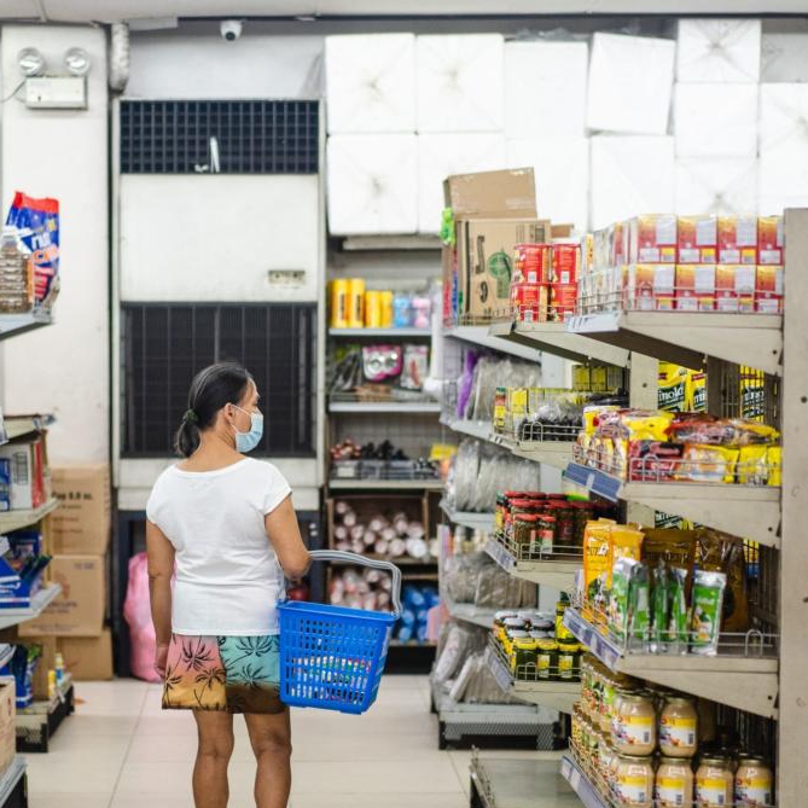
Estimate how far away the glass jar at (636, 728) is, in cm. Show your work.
Endpoints: (633, 692), (633, 755)
Actual span ≈ 14.7 cm
Apparent span = 755 - 692 = 63 px
Focal length ≈ 1590 px
Depth = focal length * actual span / apparent span = 1590 * 14.7 / 63 = 371.0 cm
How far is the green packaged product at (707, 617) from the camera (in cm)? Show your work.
Endpoints: (711, 570), (700, 655)
Actual span ≈ 19.4 cm
Apparent span = sqrt((711 - 700)^2 + (655 - 570)^2) = 86 px
Depth = focal length * actual span / apparent span = 1590 * 19.4 / 86 = 358.7 cm
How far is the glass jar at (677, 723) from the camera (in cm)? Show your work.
Endpoints: (678, 696), (677, 758)
Actual span ≈ 14.4 cm
Apparent span = sqrt((678 - 677)^2 + (758 - 696)^2) = 62 px
Depth = focal length * actual span / apparent span = 1590 * 14.4 / 62 = 369.3 cm
